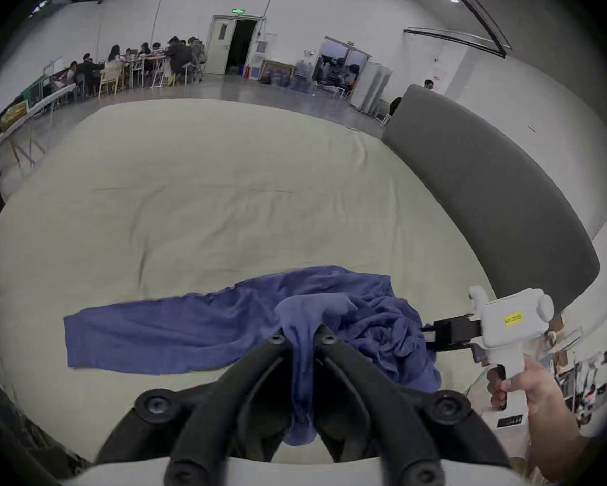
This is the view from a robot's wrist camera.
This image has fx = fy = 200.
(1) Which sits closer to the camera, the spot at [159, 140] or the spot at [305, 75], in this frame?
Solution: The spot at [159, 140].
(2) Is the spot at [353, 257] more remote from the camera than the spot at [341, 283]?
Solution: Yes.
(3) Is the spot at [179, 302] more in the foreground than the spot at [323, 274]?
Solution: Yes.
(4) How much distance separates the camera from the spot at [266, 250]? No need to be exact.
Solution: 14 inches.
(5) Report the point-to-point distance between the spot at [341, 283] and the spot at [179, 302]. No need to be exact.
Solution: 11 inches.
